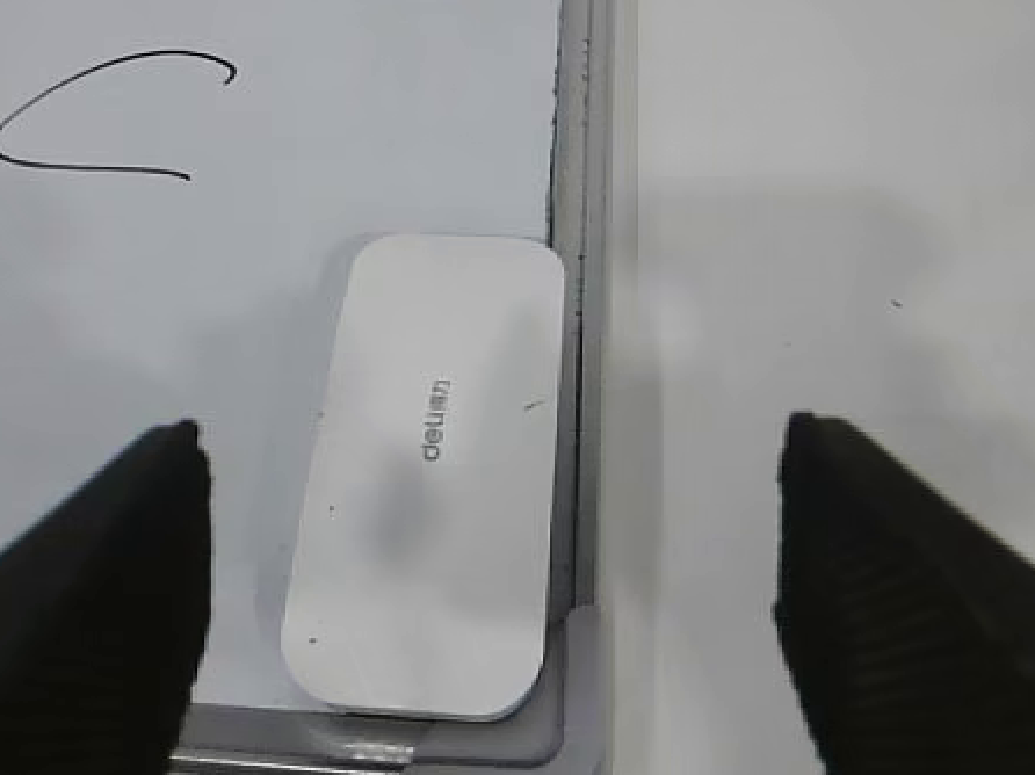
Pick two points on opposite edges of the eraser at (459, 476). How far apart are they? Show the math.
Actual size: about 6.1 cm
Endpoints: (308, 462), (553, 485)
Apparent size = sqrt((553 - 308)^2 + (485 - 462)^2) = 246 px
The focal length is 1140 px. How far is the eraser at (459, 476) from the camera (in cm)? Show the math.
Depth = focal length * actual size / apparent size = 1140 * 6.1 / 246 = 28.3 cm
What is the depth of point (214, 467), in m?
0.317
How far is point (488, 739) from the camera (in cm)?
26.8
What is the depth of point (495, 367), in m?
0.299
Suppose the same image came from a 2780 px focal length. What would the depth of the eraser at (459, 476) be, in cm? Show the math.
Depth = focal length * actual size / apparent size = 2780 * 6.1 / 246 = 68.9 cm
